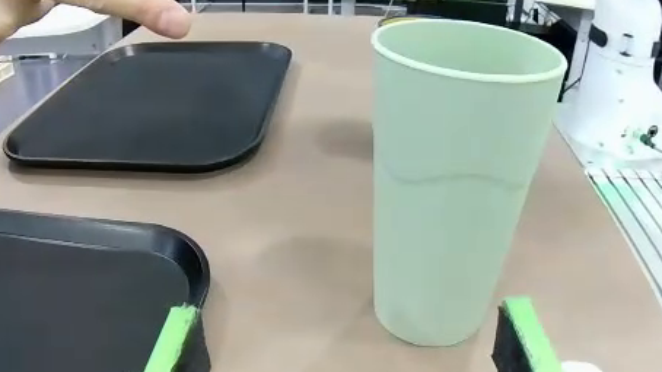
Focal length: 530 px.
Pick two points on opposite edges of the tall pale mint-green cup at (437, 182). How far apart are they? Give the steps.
Real size ≈ 7.2 cm
Opposite edges: (375, 182), (530, 182)
Size in pixels = 530 - 375 = 155 px
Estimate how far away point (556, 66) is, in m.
0.22
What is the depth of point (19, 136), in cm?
46.3
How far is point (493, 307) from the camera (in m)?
0.31
